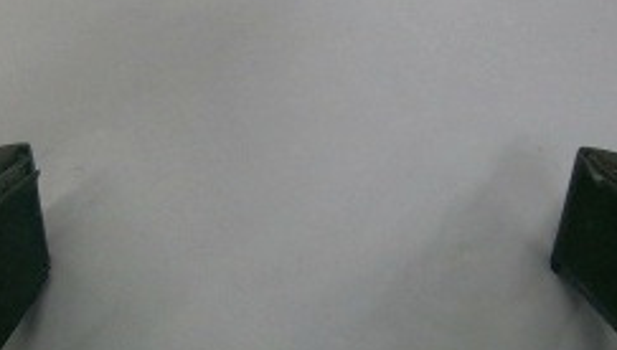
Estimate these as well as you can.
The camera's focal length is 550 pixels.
The actual distance between the spot at pixel (344, 204) and the spot at pixel (168, 259) is close to 3.4 centimeters.
Along the camera's viewing axis, the spot at pixel (349, 323) is 9.6 centimeters out.
Between the spot at pixel (516, 87) and the spot at pixel (410, 325), the one lying at greater depth is the spot at pixel (516, 87).
The spot at pixel (214, 128) lies at roughly 10.9 centimeters from the camera.
As the crow flies, the spot at pixel (333, 224) to the spot at pixel (349, 323) is 1.8 centimeters.
